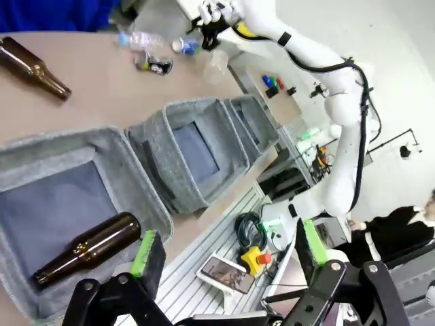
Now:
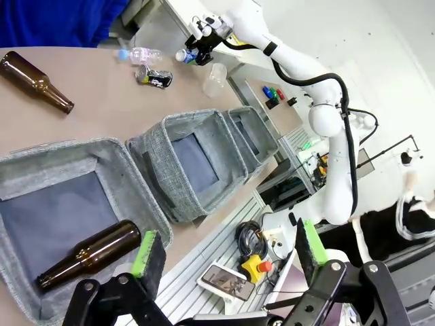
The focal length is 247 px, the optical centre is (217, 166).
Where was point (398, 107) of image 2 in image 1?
[398, 101]
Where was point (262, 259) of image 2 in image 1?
[261, 250]
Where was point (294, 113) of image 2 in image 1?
[293, 102]
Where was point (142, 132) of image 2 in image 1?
[142, 120]
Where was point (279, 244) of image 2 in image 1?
[278, 236]
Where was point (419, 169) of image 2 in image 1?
[418, 163]
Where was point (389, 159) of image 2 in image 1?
[388, 152]
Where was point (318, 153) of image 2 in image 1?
[317, 144]
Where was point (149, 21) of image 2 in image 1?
[148, 8]
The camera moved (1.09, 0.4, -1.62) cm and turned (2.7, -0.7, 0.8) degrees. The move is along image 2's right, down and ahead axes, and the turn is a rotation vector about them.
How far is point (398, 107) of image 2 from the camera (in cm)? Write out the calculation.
In image 1: (398, 101)
Lens distortion: too large to triangulate
Estimated depth: about 248.6 cm
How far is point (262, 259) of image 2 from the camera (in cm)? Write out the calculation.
In image 1: (261, 250)
Lens distortion: too large to triangulate
Estimated depth: about 90.7 cm
